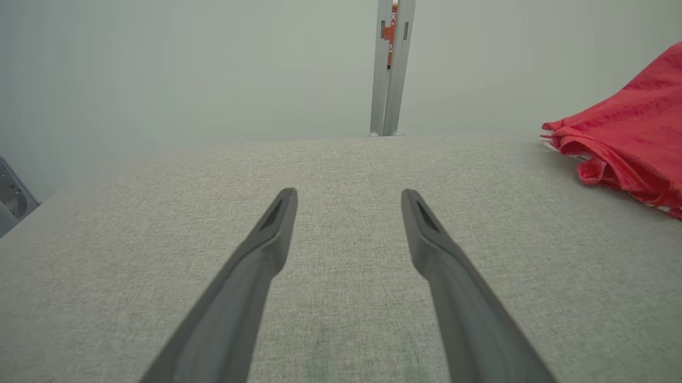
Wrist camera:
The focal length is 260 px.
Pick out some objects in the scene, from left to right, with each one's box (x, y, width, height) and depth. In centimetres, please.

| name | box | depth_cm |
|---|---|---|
| metal post | [370, 0, 23, 136] | 55.6 |
| metal post | [383, 0, 33, 136] | 57.4 |

